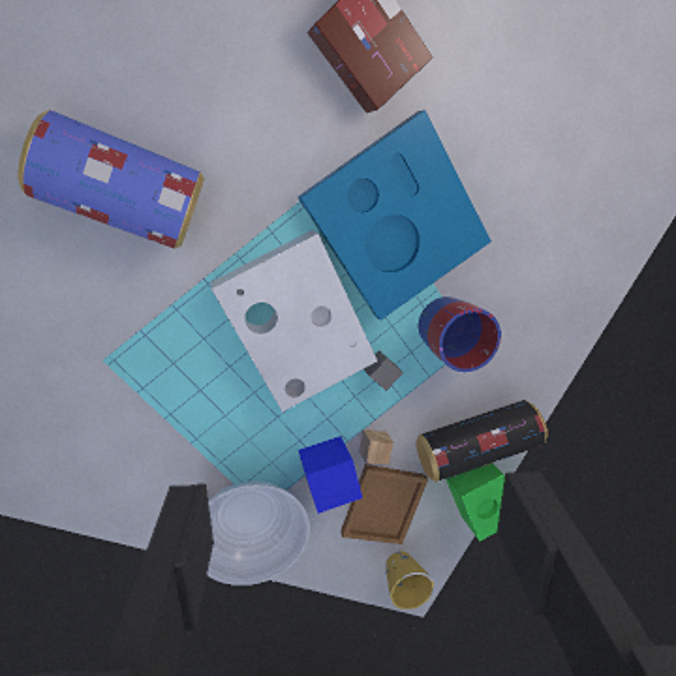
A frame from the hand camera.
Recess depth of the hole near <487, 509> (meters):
0.009 metres
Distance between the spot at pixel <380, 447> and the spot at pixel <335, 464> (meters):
0.058 metres
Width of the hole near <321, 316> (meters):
0.020 metres
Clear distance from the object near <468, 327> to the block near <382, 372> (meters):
0.036 metres
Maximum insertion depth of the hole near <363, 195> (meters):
0.008 metres
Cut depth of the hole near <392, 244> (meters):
0.009 metres
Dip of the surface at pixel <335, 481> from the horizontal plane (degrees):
0°
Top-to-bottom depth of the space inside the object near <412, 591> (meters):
0.044 metres
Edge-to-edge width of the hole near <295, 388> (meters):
0.020 metres
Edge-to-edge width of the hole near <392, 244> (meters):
0.054 metres
